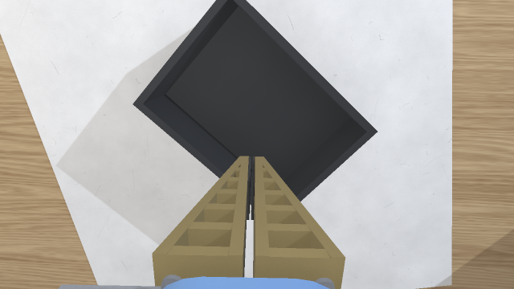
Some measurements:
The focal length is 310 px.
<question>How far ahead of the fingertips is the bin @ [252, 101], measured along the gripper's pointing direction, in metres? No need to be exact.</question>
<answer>0.17 metres.</answer>
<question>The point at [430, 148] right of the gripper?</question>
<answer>Yes.</answer>
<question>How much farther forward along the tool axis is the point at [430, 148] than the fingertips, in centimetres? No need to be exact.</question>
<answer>16 centimetres.</answer>
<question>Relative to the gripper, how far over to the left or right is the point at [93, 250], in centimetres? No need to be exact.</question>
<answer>20 centimetres left.</answer>
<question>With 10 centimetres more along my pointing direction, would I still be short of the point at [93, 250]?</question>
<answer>Yes.</answer>
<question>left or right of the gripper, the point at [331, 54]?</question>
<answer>Right.</answer>
